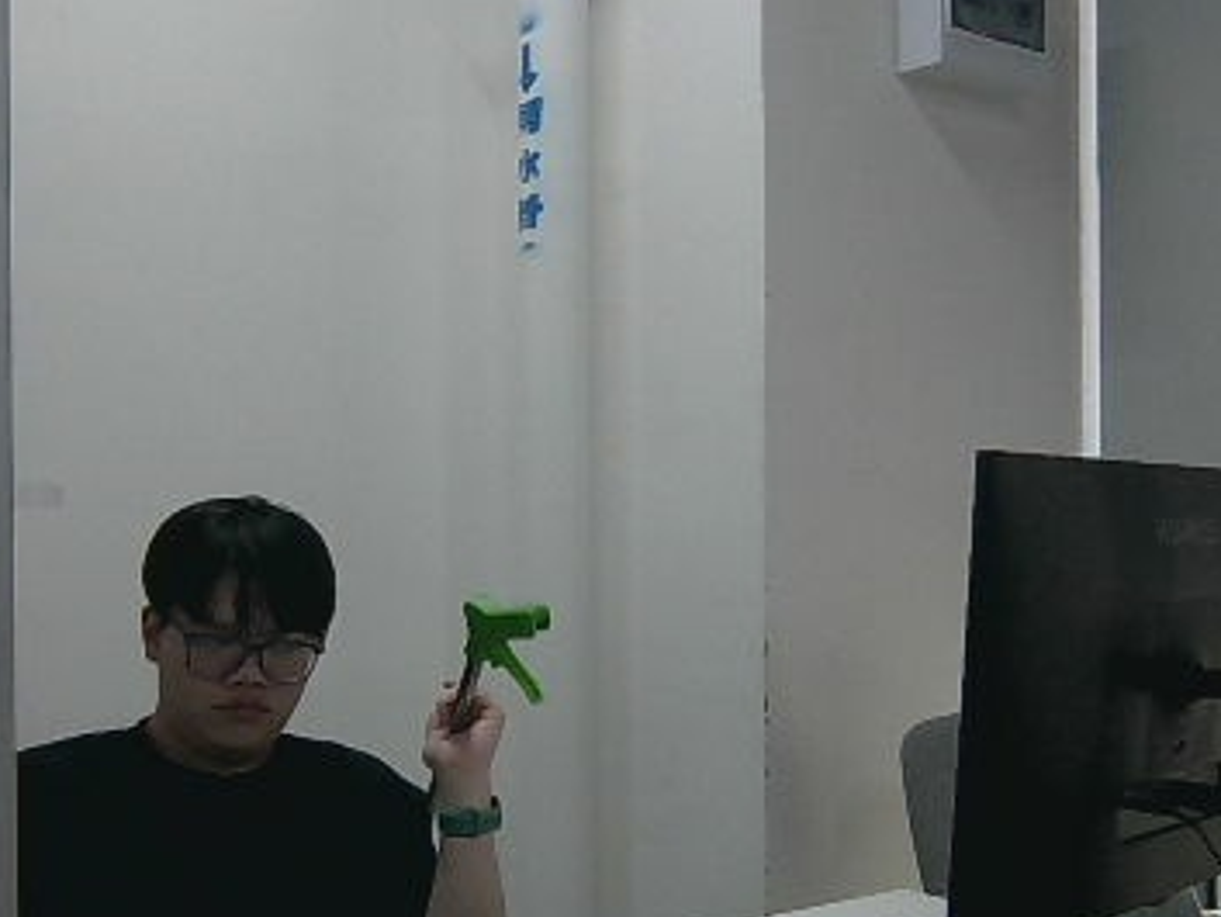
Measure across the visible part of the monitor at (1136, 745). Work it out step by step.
Real span ≈ 32.1 cm
Edges: (1126, 913), (1155, 464)
Span in the image = sqrt((1155 - 1126)^2 + (913 - 464)^2) = 450 px
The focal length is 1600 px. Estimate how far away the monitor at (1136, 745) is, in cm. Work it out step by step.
Distance from the camera = focal length * real span / span in the image = 1600 * 32.1 / 450 = 114.1 cm
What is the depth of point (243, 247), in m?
2.632
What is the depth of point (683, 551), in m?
2.579
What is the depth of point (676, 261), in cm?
261.0
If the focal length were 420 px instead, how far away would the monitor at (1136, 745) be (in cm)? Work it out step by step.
Distance from the camera = focal length * real span / span in the image = 420 * 32.1 / 450 = 30.0 cm
